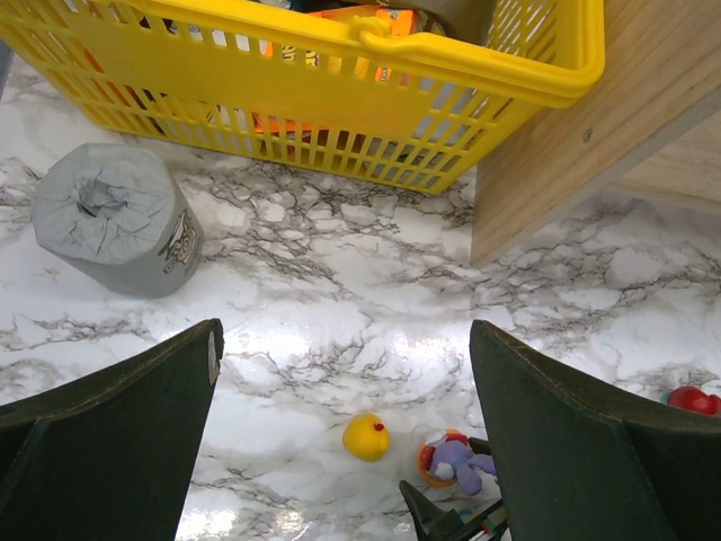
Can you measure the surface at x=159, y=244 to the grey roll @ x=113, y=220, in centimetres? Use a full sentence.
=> The straight-line distance between the surface at x=159, y=244 and the grey roll @ x=113, y=220 is 3.7 cm.
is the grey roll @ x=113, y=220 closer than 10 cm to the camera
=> No
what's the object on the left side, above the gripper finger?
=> a roll in grey wrapping
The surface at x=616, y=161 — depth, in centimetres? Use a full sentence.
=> From where the picture was taken, the surface at x=616, y=161 is about 26.6 cm away.
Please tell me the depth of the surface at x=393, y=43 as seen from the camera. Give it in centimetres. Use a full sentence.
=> The range from the camera to the surface at x=393, y=43 is 25.3 cm.
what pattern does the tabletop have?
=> white marble with dark grey veins
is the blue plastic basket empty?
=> no, it's yellow and has things in it
